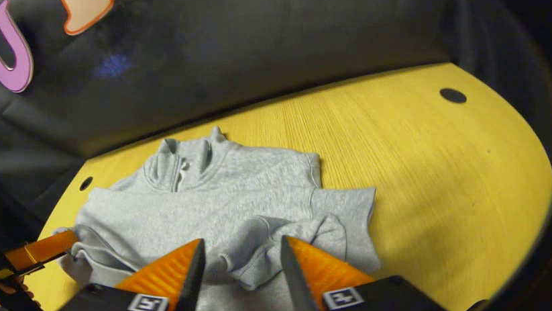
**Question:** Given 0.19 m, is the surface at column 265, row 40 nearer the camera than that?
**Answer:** nope

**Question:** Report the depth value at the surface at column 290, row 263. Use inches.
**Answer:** 4.4 in

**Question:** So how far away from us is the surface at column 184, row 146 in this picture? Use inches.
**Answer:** 13.4 in

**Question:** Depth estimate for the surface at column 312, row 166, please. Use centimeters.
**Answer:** 22.8 cm

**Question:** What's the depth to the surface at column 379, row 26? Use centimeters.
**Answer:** 30.3 cm

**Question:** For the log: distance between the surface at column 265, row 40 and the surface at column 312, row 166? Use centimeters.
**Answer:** 25.2 cm

